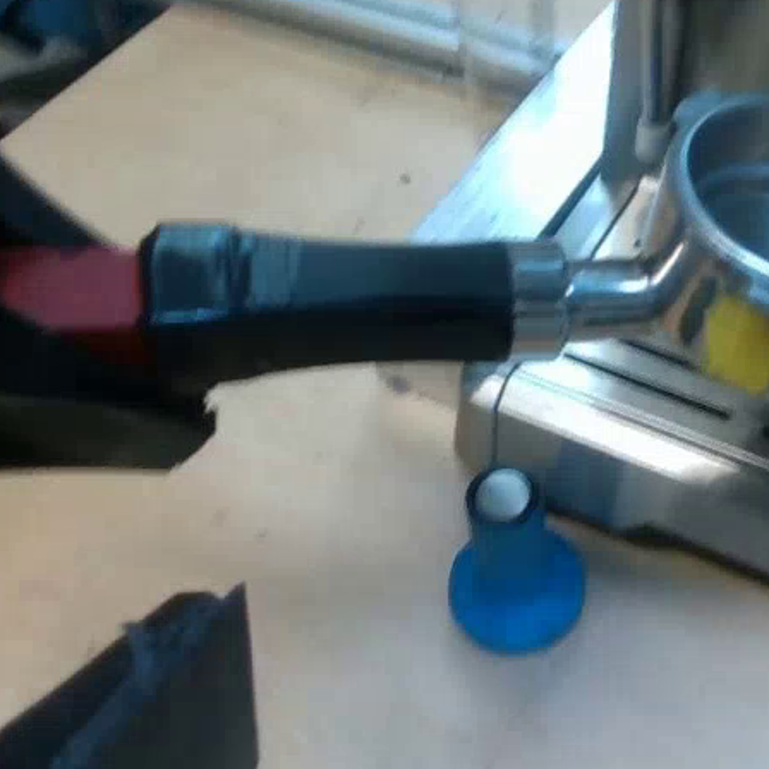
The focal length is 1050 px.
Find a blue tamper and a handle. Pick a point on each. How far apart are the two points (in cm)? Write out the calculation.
Blue tamper: at (517, 575), depth ≈ 35.6 cm
Handle: at (242, 304), depth ≈ 20.0 cm
Difference in the image plane ≈ 9.1 cm
Depth difference = 35.6 - 20.0 = 15.6 cm
Straight-line distance = sqrt(difference in the image plane^2 + depth difference^2) = sqrt(9.1^2 + 15.6^2) = 18.1 cm
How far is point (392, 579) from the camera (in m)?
0.399
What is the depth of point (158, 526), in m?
0.420
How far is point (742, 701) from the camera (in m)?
0.362
